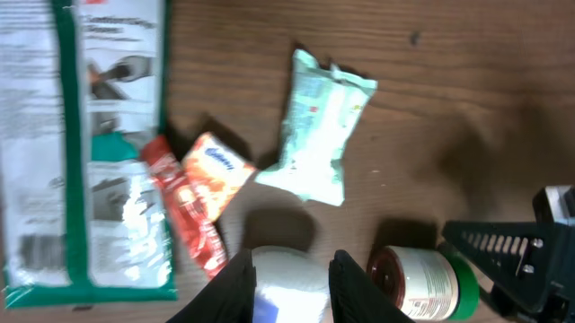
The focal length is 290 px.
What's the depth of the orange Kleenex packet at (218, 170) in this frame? ~24.5 cm.
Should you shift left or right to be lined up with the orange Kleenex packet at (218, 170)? Left.
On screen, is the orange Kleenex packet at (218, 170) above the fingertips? Yes.
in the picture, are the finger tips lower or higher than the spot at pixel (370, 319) Higher.
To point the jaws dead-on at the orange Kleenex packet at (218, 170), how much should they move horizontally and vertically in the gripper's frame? Left by 5.9 cm; down by 4.3 cm.
